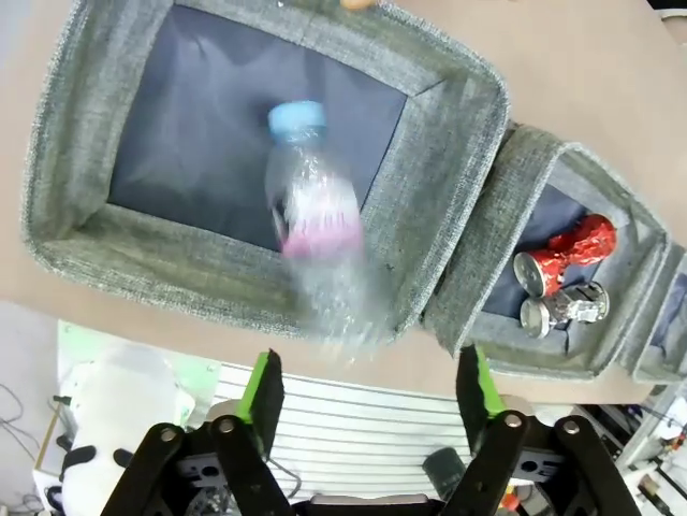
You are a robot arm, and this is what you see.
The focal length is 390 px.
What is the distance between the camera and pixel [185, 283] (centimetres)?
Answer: It's 25.8 cm away.
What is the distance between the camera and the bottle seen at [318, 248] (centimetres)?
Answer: It's 26.2 cm away.
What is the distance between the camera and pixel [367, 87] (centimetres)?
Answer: It's 28.6 cm away.
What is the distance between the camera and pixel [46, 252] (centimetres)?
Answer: It's 20.3 cm away.
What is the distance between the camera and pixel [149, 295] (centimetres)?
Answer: It's 22.9 cm away.
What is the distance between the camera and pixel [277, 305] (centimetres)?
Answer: It's 28.8 cm away.
